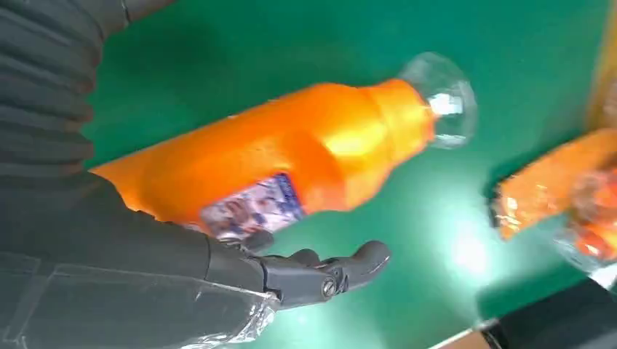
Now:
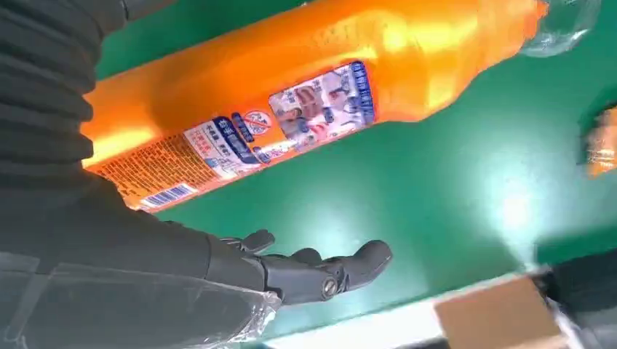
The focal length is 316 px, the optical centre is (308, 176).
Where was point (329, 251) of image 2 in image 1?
[276, 334]
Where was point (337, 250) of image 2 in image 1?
[283, 331]
